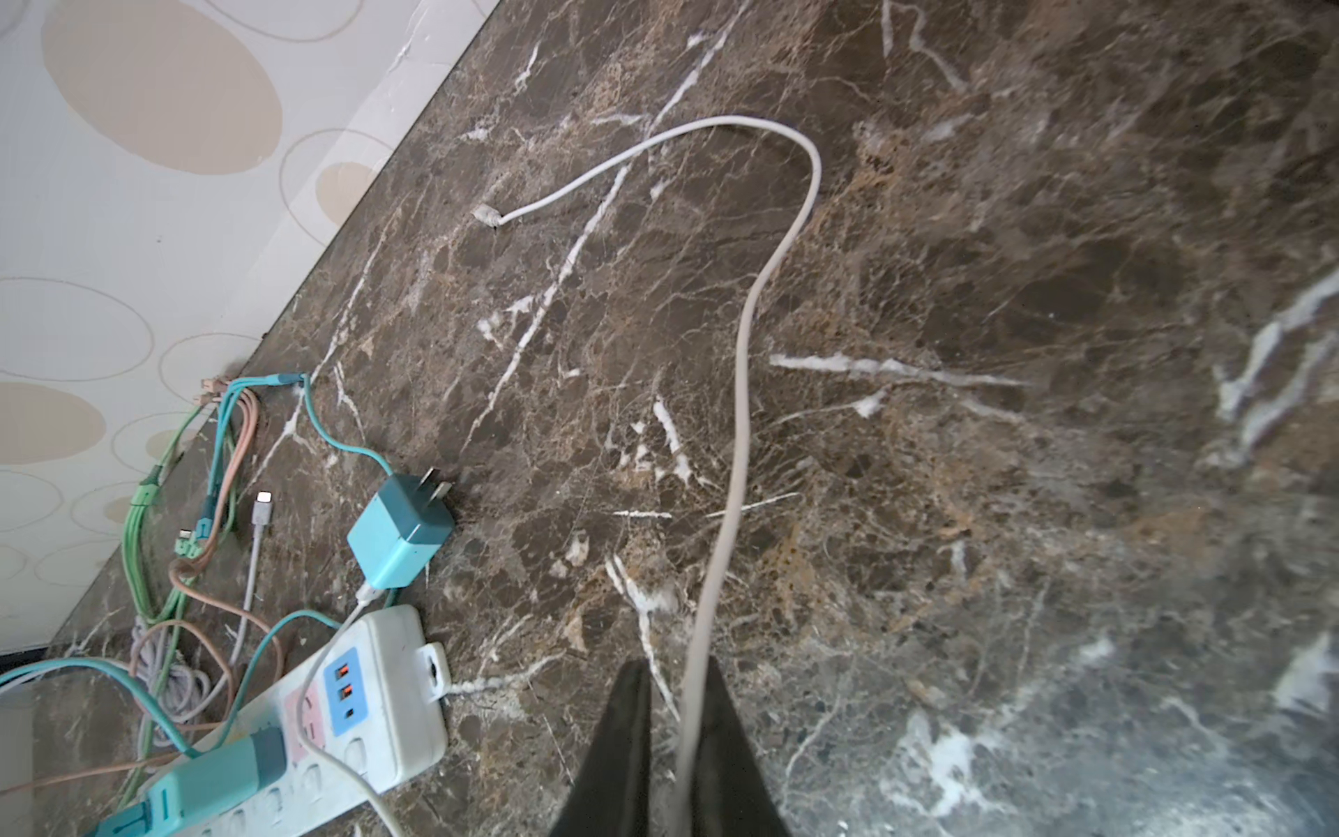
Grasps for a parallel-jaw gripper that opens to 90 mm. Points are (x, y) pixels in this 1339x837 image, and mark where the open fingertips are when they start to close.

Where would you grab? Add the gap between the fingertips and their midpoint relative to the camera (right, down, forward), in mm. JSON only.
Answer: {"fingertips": [[665, 593], [762, 628]], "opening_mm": 42, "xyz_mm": [17, 74, 189]}

